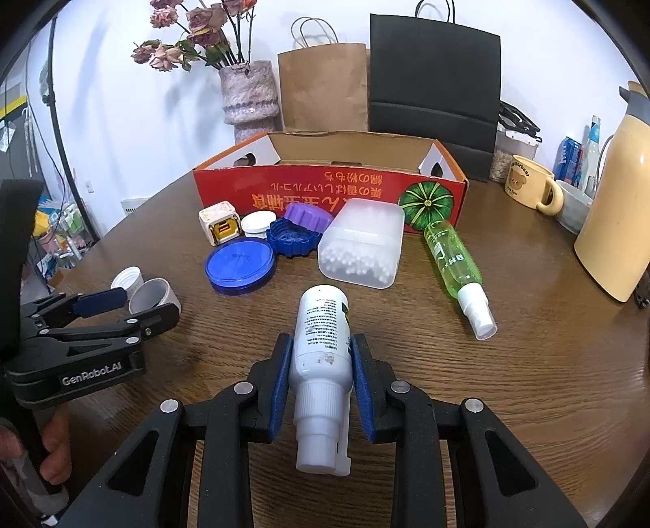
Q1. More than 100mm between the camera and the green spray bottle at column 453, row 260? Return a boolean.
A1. True

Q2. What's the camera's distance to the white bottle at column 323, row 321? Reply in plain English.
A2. Around 113mm.

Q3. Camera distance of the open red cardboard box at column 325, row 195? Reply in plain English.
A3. About 255mm.

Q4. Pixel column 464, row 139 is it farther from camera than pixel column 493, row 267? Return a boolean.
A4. True

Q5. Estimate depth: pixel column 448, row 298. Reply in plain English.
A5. About 189mm from the camera.

